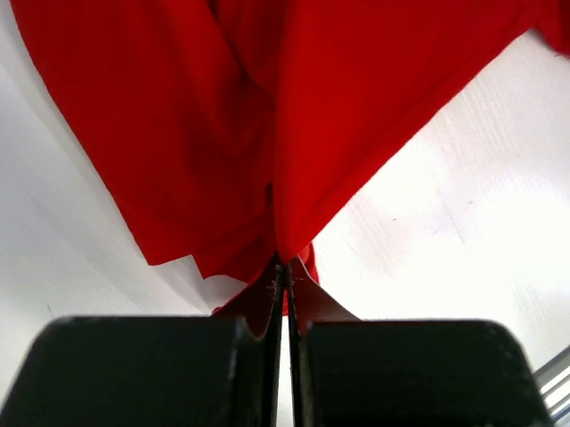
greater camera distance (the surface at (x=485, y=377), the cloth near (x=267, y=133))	cloth near (x=267, y=133)
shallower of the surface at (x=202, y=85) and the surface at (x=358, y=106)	surface at (x=202, y=85)
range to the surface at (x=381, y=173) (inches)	10
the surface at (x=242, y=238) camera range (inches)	9
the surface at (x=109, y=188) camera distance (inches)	8
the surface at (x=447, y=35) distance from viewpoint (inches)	9
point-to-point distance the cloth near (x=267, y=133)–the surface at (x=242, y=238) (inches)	3
